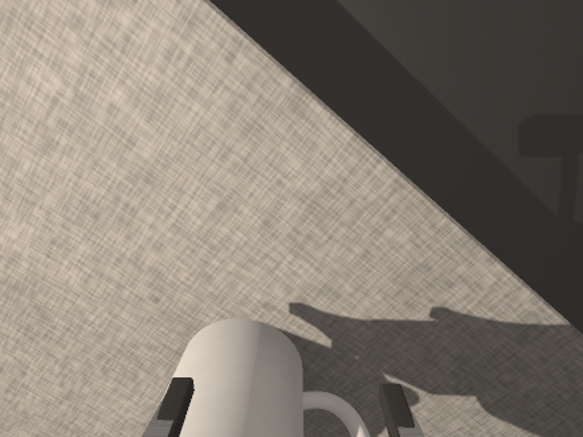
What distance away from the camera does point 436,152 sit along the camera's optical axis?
3.506ft

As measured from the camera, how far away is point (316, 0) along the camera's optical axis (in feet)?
3.172

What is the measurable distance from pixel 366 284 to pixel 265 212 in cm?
7.5

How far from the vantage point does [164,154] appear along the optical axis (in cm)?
19.2

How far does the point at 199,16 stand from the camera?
174 mm

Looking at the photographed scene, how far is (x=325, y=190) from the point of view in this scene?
7.71 inches

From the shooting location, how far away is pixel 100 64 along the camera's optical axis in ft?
0.590

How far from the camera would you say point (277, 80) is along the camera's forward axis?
181 mm

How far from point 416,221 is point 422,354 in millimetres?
92

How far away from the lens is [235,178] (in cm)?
19.5

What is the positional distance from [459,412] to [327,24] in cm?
98.3

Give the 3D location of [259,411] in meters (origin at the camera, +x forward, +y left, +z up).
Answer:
(0.154, 0.015, -0.090)

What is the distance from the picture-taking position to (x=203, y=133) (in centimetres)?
18.8

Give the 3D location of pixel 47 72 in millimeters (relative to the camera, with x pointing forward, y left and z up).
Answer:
(181, 123, 73)

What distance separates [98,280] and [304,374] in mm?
148

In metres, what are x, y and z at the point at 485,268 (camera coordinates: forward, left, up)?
(0.207, -0.114, -0.030)
